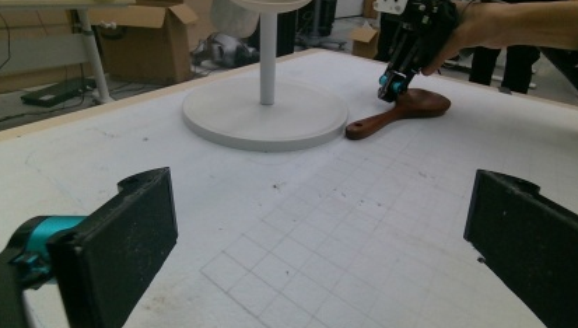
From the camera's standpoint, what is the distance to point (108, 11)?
1.870 meters

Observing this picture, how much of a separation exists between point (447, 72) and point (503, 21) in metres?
3.142

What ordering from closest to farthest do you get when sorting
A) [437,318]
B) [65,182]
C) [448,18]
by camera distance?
1. [437,318]
2. [65,182]
3. [448,18]

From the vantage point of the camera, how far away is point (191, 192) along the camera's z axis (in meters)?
0.250

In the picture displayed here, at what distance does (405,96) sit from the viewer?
0.433 m

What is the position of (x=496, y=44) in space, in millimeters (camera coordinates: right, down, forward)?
(265, -153, 384)

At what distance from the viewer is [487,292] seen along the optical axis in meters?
0.189

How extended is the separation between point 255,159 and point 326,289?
0.501 ft

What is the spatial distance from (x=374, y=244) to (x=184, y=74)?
2.324 metres

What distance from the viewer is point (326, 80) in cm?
52.4

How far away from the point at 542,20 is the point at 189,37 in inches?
106.56

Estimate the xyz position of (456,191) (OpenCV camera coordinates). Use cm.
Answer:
(15.4, 2.5, 27.7)

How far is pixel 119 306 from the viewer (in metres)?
0.063

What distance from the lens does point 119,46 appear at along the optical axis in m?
2.049

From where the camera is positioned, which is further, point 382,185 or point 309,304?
point 382,185

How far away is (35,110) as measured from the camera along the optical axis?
68.30 inches

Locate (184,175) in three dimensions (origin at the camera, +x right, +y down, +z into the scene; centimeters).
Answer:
(-9.3, 1.1, 26.9)

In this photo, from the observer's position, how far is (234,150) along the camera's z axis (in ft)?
1.021

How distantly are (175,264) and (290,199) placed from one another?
10.0cm

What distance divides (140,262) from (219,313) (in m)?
0.111

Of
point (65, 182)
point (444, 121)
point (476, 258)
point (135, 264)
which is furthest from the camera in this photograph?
point (444, 121)

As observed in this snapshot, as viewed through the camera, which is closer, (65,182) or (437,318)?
(437,318)

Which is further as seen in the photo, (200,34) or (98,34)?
(200,34)
